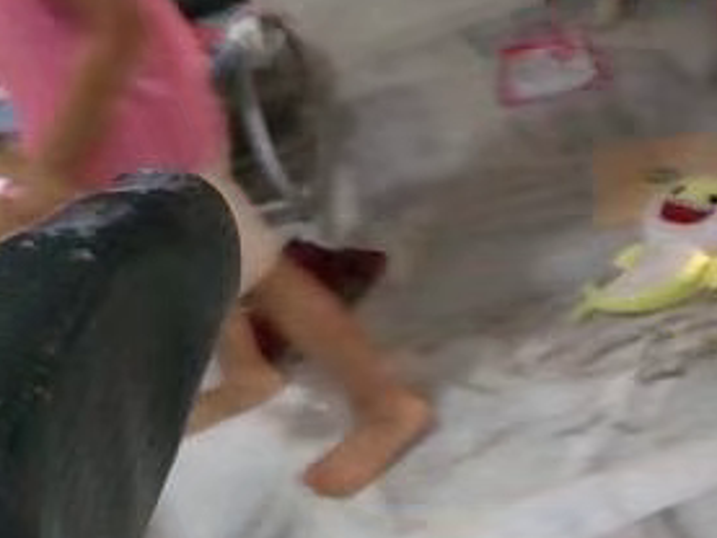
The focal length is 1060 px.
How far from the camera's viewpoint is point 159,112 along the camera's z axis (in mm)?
967

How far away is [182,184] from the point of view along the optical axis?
91 millimetres

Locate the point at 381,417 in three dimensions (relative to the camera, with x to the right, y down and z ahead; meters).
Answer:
(0.029, 0.170, 1.245)

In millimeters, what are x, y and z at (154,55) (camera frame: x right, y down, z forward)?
(-180, -190, 946)

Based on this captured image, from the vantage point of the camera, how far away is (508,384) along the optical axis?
127.3 centimetres

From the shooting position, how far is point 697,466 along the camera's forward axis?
110.0 cm

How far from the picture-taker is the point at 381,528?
116.5 cm

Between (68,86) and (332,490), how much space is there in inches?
21.73

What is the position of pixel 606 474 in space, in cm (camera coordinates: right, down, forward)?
(26.5, 21.8, 112.7)

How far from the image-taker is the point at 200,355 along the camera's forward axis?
10.2 cm

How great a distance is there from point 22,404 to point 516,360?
49.46 inches

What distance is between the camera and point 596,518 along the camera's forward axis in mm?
1088

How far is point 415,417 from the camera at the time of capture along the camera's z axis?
49.01 inches

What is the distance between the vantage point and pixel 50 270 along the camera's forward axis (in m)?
0.07

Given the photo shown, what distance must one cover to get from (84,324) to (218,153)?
0.98 m
